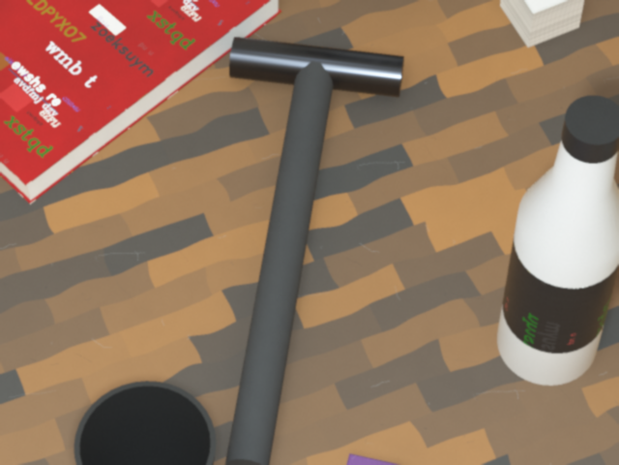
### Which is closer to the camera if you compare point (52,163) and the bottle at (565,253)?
The bottle at (565,253)

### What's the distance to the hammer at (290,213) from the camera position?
4 feet

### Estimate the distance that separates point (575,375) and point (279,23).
1 foot

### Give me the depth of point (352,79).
4 feet

